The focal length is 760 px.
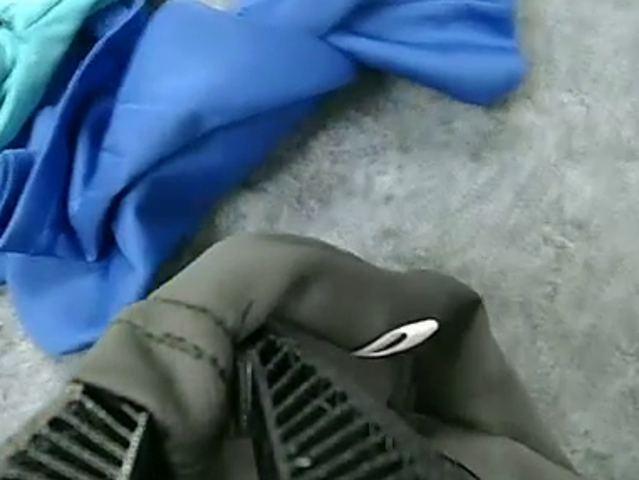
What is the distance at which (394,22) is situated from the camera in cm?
25.3

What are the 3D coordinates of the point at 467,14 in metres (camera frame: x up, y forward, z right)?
(0.074, 0.254, 0.048)

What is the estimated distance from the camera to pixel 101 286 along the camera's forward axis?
0.836 feet

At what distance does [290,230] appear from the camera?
285mm

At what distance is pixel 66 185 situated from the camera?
0.246m

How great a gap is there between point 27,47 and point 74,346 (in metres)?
0.102

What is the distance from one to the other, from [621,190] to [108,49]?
0.190 metres

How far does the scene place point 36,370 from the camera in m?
0.274

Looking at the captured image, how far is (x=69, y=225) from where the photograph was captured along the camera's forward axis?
24.9 centimetres

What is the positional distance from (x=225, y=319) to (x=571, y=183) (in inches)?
7.84

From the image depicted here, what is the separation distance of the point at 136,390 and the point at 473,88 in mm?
189

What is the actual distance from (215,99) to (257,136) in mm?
27

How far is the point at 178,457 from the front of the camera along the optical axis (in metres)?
0.111

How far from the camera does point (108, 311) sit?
0.254 metres

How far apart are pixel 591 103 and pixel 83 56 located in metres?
0.188

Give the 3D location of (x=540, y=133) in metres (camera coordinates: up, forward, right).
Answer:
(0.040, 0.294, 0.082)

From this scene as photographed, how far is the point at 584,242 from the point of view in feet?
0.938

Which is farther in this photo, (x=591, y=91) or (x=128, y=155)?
(x=591, y=91)

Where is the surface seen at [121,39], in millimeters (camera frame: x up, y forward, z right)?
(68, 251, -67)

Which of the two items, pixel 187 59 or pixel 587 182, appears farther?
pixel 587 182
